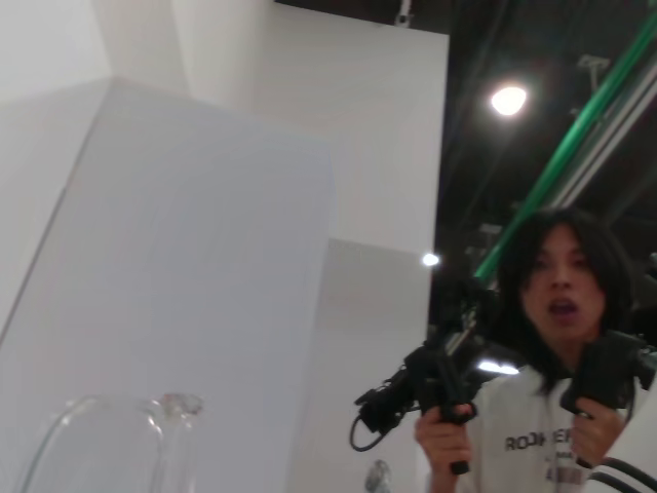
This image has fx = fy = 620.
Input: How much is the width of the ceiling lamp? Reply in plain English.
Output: It's about 0.20 m across.
